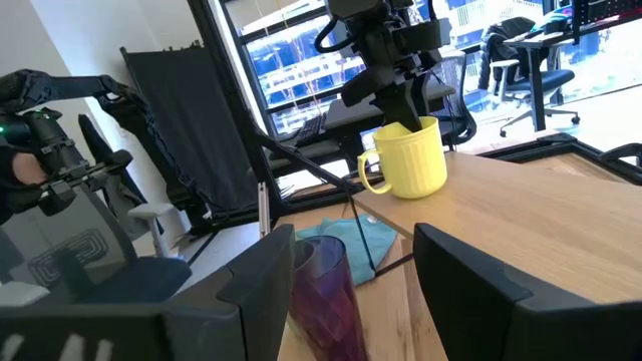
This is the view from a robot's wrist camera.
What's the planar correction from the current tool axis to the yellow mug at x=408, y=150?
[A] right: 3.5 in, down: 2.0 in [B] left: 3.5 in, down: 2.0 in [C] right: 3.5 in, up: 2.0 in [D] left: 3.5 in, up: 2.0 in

A

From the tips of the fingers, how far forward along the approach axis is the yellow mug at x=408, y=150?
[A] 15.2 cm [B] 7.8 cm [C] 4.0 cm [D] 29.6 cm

D

